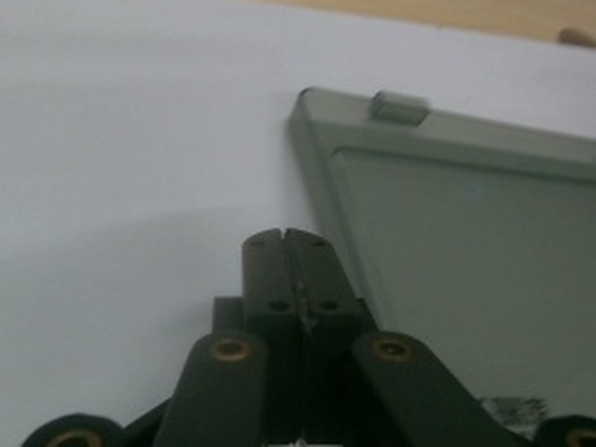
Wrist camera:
Of the point at (x=366, y=132) and the point at (x=28, y=82), the shallower in depth is the point at (x=28, y=82).
From the lens, the point at (x=59, y=75) is about 13 cm away.
The distance from the camera to the point at (x=588, y=177) is 22 cm.
Depth-wise, of the point at (x=457, y=244) and the point at (x=540, y=199), the nearer is the point at (x=457, y=244).
The distance from the camera to the point at (x=348, y=62) comes out to 19 cm.
Measured in 3D, the distance from the point at (x=457, y=244) to the point at (x=59, y=75) is 13 cm.
Taking depth into account, the point at (x=348, y=62) and the point at (x=28, y=82) are 11 cm apart.
